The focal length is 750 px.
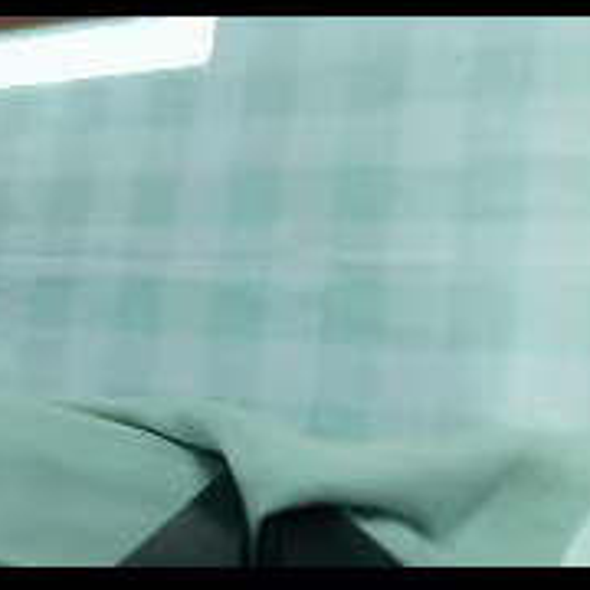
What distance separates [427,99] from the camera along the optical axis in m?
0.492

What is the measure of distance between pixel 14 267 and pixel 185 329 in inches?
6.40

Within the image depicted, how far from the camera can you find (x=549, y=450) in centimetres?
41.4

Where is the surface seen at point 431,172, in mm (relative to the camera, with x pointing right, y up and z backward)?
(85, 77, -481)

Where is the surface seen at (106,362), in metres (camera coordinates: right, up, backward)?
(-0.134, -0.048, -0.527)

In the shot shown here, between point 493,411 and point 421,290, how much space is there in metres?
0.084

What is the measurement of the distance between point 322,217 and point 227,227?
0.226ft

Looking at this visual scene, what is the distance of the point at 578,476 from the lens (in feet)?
1.330

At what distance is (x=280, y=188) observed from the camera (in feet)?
1.696

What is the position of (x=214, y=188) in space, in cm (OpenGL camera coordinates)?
(-5.7, 7.5, -53.4)

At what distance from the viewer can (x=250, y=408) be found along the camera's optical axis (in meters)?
0.482

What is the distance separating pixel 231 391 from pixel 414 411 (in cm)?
12.1

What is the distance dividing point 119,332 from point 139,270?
0.047 m

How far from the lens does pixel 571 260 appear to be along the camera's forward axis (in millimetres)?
437

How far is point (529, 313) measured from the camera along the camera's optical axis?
0.437 meters

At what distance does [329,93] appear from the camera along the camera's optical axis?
0.518 m

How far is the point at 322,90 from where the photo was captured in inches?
20.49

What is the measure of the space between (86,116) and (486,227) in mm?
322
